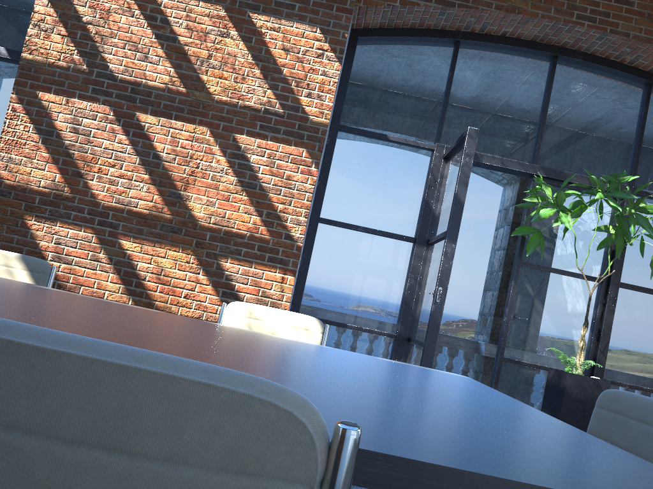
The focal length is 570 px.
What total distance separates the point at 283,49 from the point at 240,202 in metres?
1.24

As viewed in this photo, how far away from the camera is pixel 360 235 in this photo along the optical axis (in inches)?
190

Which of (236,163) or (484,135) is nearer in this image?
(236,163)

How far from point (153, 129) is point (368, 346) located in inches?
96.6

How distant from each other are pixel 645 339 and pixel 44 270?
465 centimetres

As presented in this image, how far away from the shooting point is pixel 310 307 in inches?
188

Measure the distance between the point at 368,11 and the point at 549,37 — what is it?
1.57m

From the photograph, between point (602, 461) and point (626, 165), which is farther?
point (626, 165)

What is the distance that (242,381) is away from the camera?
46 cm

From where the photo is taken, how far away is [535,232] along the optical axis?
181 inches

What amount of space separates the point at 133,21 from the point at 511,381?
4225 mm

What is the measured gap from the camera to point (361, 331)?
4.73m

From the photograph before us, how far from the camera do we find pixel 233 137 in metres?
4.36

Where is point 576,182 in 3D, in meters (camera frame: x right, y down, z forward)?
(2.13, -0.72, 4.82)

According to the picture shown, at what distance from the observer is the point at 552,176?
4.82 meters

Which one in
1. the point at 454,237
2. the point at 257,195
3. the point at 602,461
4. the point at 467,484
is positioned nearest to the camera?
the point at 467,484

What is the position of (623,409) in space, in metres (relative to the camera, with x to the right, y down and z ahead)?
(0.93, 0.45, 1.76)

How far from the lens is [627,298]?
4.85 m

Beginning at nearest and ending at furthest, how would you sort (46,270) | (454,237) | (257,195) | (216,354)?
(216,354) → (46,270) → (454,237) → (257,195)

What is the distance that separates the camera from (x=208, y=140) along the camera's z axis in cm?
435

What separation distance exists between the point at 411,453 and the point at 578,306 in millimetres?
4519

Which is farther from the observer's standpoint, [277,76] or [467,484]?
[277,76]

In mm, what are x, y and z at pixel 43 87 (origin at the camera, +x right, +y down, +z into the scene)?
(-2177, -1380, 4339)
